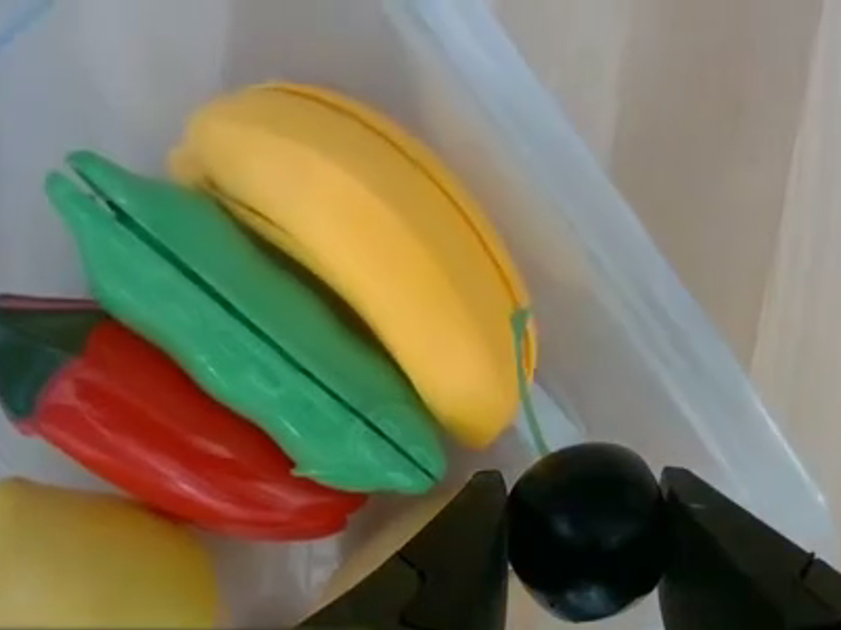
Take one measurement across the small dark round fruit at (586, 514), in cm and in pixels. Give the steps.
Physical size ≈ 2.4 cm
Endpoints: (583, 444), (591, 620)
Size in pixels = sqrt((591 - 583)^2 + (620 - 444)^2) = 176 px
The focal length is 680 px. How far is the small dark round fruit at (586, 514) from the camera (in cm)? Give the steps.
Depth = focal length * physical size / size in pixels = 680 * 2.4 / 176 = 9.3 cm
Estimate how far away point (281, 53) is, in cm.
15.5
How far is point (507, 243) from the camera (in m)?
0.171
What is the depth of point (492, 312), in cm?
14.2
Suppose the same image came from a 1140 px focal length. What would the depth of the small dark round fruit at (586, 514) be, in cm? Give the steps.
Depth = focal length * physical size / size in pixels = 1140 * 2.4 / 176 = 15.5 cm
